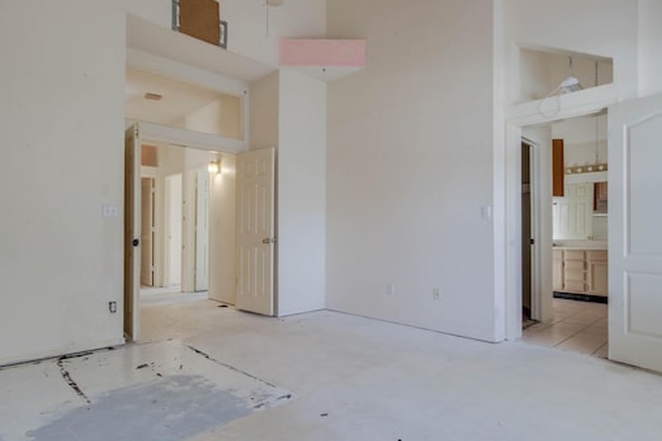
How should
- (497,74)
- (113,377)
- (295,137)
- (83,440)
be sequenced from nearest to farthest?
(83,440)
(113,377)
(497,74)
(295,137)

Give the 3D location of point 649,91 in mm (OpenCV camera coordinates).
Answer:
(2504, -1010, 2939)

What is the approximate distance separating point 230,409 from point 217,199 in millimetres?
4215

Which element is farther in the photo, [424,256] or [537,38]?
[424,256]

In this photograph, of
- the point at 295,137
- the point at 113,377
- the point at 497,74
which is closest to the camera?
the point at 113,377

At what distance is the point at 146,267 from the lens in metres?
8.32

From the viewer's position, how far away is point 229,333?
14.0 feet

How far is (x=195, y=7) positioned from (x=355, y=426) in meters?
4.24

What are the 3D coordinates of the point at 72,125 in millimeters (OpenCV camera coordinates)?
(-2230, -825, 3636)

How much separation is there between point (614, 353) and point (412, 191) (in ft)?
7.81

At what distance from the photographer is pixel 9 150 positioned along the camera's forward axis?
336 centimetres

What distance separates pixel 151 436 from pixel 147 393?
65 centimetres

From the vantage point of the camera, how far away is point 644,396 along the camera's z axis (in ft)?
8.01

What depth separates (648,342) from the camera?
284 cm

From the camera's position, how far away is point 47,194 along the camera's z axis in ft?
11.5

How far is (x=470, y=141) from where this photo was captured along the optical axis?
3.89 metres

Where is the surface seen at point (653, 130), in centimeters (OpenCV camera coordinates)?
(243, -67, 281)

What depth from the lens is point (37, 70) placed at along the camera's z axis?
3.48 meters

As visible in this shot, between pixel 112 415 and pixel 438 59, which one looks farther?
pixel 438 59

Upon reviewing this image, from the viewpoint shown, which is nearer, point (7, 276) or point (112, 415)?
point (112, 415)

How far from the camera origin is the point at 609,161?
3090 mm

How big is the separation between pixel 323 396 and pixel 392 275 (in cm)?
225

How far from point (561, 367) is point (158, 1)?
16.1 feet
